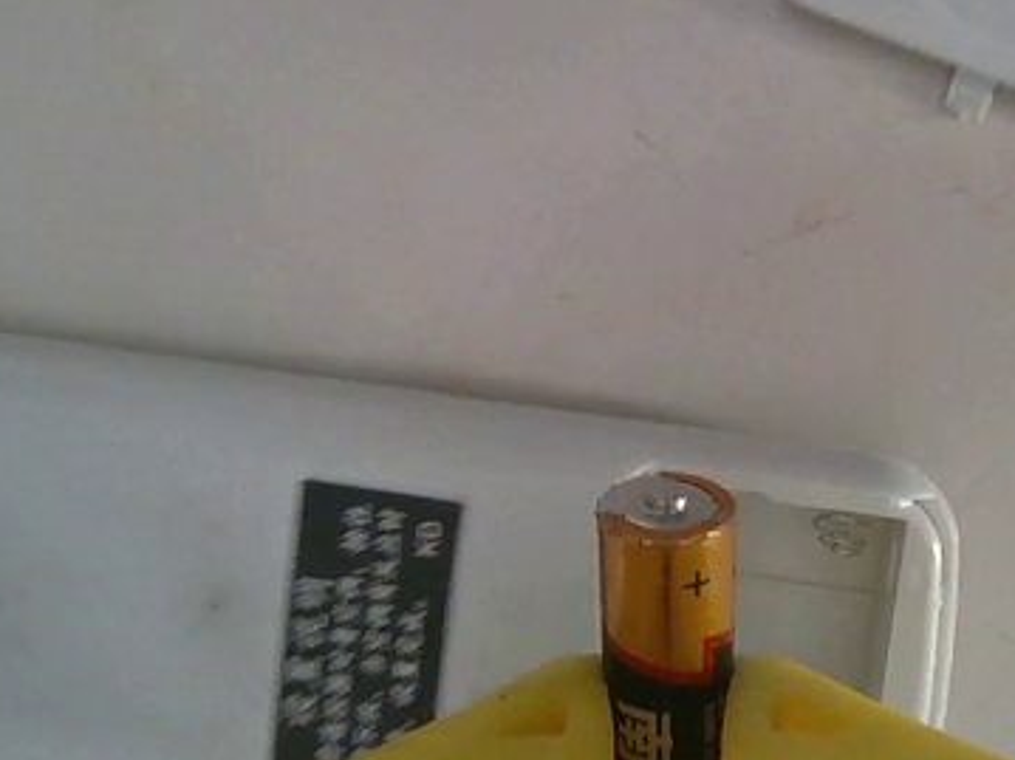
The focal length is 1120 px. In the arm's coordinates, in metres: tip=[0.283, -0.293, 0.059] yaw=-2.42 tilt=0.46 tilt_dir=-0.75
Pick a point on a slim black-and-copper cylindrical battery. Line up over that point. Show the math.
Slim black-and-copper cylindrical battery: pixel (665, 591)
Where the gripper would land: (673, 722)
Gap right in the picture ≈ 0.001 m
Gap up in the picture ≈ 0.014 m
Picture right, in the arm's axes = (cos(yaw), sin(yaw)) = (cos(-2.42), sin(-2.42)) = (-0.751, -0.661)
Picture up, in the arm's axes = (-sin(yaw), cos(yaw)) = (0.661, -0.751)
Move = gap right × picture right + gap up × picture up = 0.001 × (-0.751, -0.661) + 0.014 × (0.661, -0.751) = (0.009, -0.011) m
Target = tip + move = (0.283, -0.293) + (0.009, -0.011) = (0.292, -0.304) m
Length of the move = √(0.009² + (-0.011)²) = 0.014 m
Already lined up (within 0.02 m)? 0.014 < 0.02, so yes
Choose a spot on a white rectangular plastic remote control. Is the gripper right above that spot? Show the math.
White rectangular plastic remote control: pixel (60, 535)
Where the gripper would land: (673, 722)
Gap right in the picture ≈ -0.065 m
Gap up in the picture ≈ 0.012 m
Picture right, in the arm's axes = (cos(yaw), sin(yaw)) = (cos(-2.42), sin(-2.42)) = (-0.751, -0.661)
Picture up, in the arm's axes = (-sin(yaw), cos(yaw)) = (0.661, -0.751)
Move = gap right × picture right + gap up × picture up = -0.065 × (-0.751, -0.661) + 0.012 × (0.661, -0.751) = (0.057, 0.034) m
Target = tip + move = (0.283, -0.293) + (0.057, 0.034) = (0.340, -0.259) m
Length of the move = √(0.057² + 0.034²) = 0.066 m
Lined up (within 0.02 m)? 0.066 ≥ 0.02, so no
